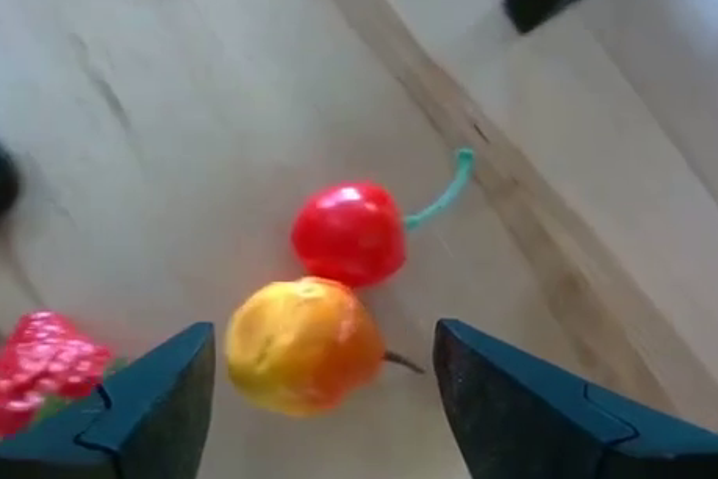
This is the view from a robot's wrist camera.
<question>If the red fruit near (x=49, y=363) started tipping sideways toward the yellow-orange fruit near (x=302, y=337), which side of the red fruit near (x=49, y=363), left or right as the camera sees it, would need a brace?</question>
<answer>Right</answer>
<question>As the camera sees it, are both 'the gripper isn't left of the red fruit near (x=49, y=363)' and 'the red fruit near (x=49, y=363) isn't right of the gripper' true?</question>
<answer>Yes</answer>
